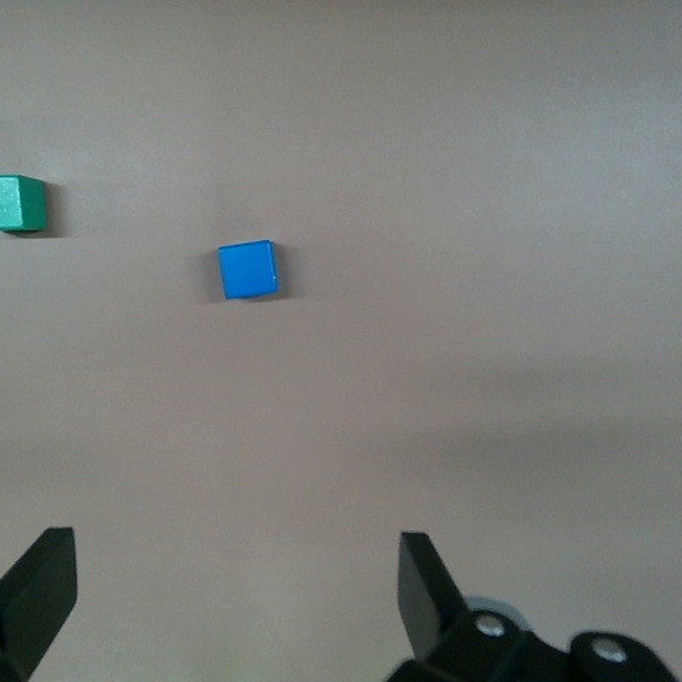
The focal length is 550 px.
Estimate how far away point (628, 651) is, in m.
0.09
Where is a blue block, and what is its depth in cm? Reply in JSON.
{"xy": [246, 269], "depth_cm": 51.7}
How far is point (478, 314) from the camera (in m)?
0.56
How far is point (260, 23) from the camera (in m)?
0.53
